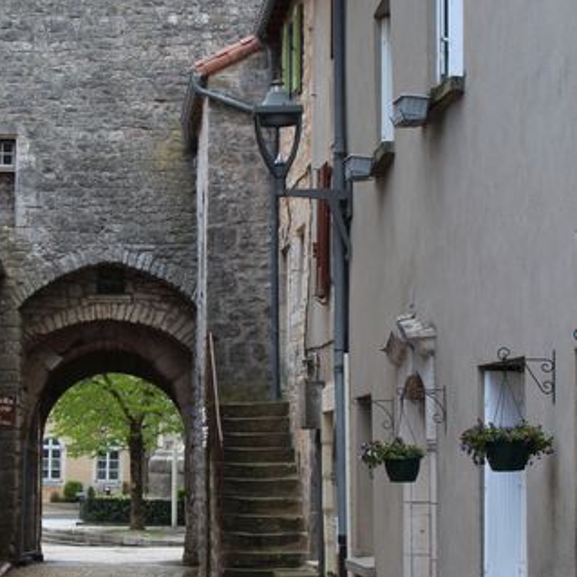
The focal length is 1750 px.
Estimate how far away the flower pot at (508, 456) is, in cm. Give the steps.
Edge pixels: (486, 456), (530, 456)
Physical size ≈ 19.6 cm
Apparent size = 530 - 486 = 44 px
Distance from the camera = focal length · physical size / apparent size = 1750 · 19.6 / 44 = 779.5 cm
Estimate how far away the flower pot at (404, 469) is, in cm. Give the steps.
Edge pixels: (384, 470), (420, 470)
Physical size ≈ 21.1 cm
Apparent size = 420 - 384 = 36 px
Distance from the camera = focal length · physical size / apparent size = 1750 · 21.1 / 36 = 1025.7 cm
